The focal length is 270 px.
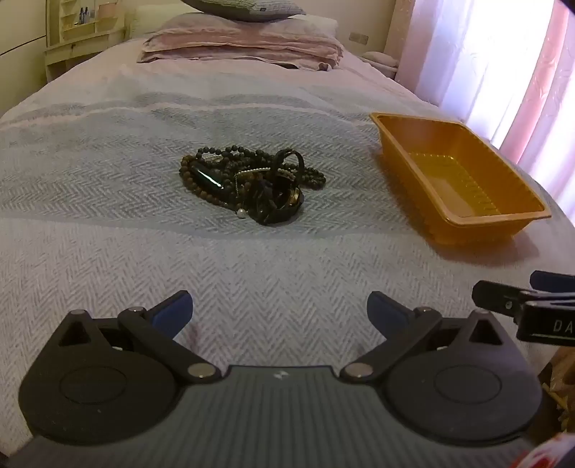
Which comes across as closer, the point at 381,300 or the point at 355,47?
the point at 381,300

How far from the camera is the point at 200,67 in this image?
667 mm

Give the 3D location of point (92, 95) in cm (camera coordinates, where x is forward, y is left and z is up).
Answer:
(45.8, 44.8, 31.7)

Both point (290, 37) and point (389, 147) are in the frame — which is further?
point (290, 37)

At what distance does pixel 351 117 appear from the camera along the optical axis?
20.45 inches

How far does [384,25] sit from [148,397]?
2.556m

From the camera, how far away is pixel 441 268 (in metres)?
0.221

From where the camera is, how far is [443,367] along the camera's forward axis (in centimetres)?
5.2

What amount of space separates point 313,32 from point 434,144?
2.375 feet

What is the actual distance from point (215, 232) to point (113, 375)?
0.190 m

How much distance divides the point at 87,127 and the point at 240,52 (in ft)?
2.187

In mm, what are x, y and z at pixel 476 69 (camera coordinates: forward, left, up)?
(1011, -1102, 904)

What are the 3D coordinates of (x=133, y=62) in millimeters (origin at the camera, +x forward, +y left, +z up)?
(693, 513, 578)

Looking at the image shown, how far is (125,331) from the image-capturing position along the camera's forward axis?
7.3cm

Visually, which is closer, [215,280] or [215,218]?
[215,280]

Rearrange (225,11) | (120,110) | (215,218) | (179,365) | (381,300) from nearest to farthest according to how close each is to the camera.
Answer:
(179,365) < (381,300) < (215,218) < (120,110) < (225,11)

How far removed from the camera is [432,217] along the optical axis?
0.255m

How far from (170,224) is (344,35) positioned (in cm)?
227.1

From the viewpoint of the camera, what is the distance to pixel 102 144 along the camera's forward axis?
30.3 centimetres

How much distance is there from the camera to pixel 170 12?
1.225m

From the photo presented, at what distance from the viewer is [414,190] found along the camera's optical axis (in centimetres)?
30.0

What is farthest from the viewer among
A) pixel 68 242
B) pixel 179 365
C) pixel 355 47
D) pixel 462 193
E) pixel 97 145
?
pixel 355 47

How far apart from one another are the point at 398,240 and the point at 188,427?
0.250 m
